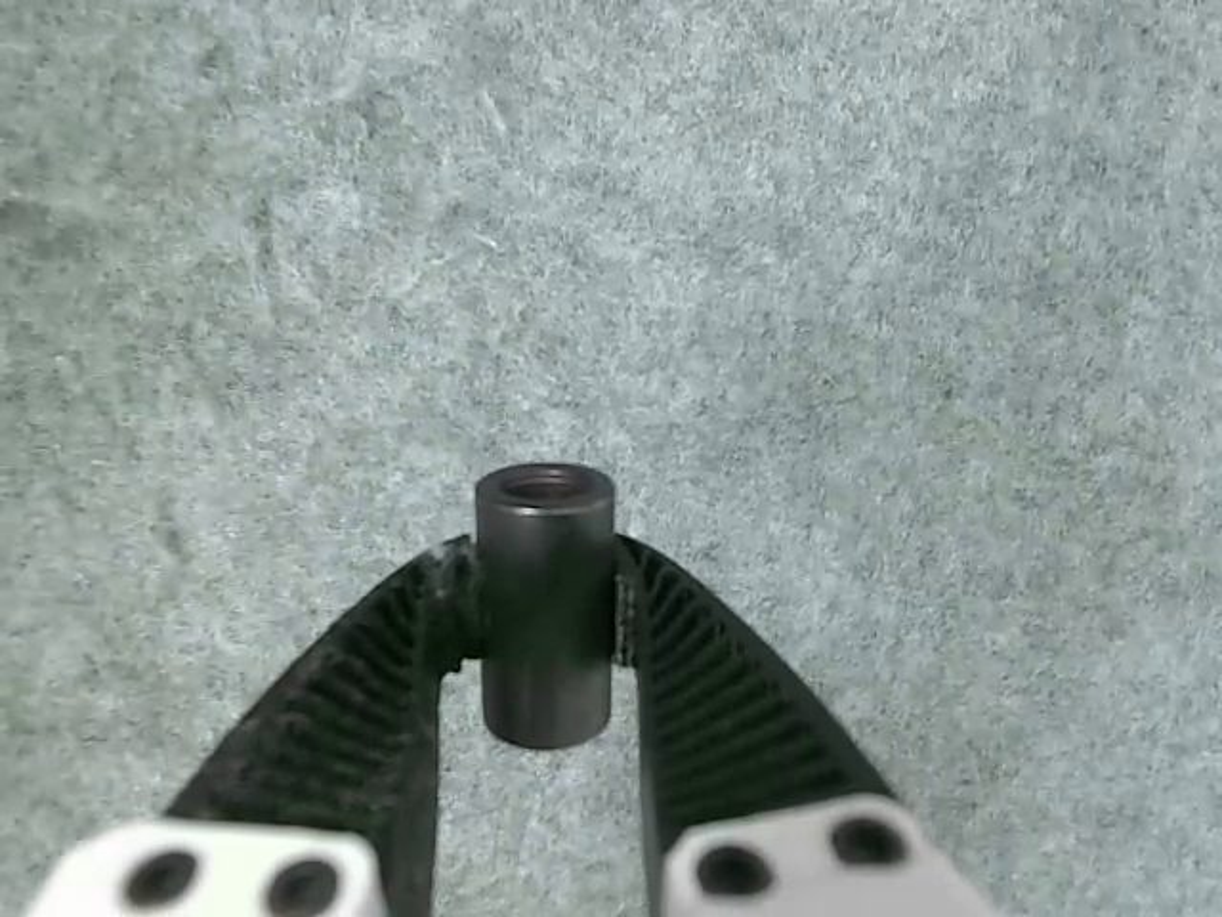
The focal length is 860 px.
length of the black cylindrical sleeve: 4.3 cm
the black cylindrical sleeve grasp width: 1.9 cm
